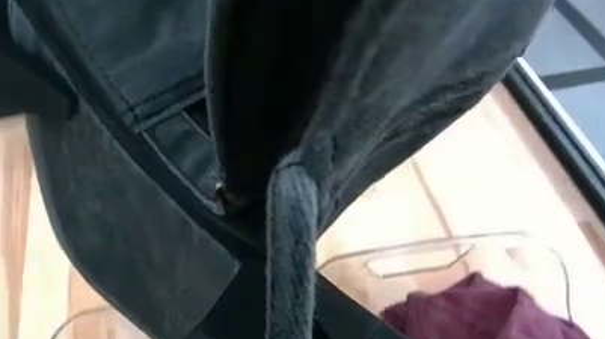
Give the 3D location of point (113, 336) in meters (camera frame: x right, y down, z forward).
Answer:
(-0.161, 0.143, 0.395)

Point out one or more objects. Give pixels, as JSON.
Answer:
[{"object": "cap", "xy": [276, 223]}]

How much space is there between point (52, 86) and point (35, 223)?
363 mm

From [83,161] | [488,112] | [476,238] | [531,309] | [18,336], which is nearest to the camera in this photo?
[83,161]

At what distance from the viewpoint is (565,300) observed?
43.4cm

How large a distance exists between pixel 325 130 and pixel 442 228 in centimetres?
41.7

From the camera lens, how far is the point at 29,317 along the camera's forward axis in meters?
0.402

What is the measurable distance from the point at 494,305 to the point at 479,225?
17.4 cm

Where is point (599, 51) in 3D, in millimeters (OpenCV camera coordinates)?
(1157, -456, 2128)

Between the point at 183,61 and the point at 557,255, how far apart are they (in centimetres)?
42.7

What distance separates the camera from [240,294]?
0.279ft

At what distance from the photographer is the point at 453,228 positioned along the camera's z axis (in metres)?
0.477

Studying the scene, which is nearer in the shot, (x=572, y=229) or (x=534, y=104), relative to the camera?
(x=572, y=229)

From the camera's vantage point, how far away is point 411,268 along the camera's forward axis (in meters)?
0.448

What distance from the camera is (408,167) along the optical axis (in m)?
0.521

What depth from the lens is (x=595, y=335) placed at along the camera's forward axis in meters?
0.416

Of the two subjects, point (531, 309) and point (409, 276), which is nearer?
point (531, 309)

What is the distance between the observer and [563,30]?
7.258ft
